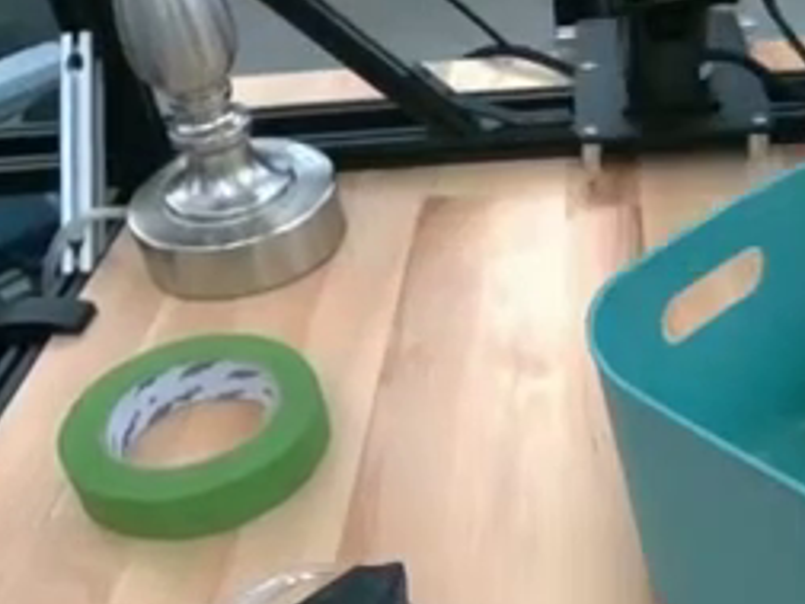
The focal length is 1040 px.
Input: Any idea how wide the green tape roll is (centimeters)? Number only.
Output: 11.4
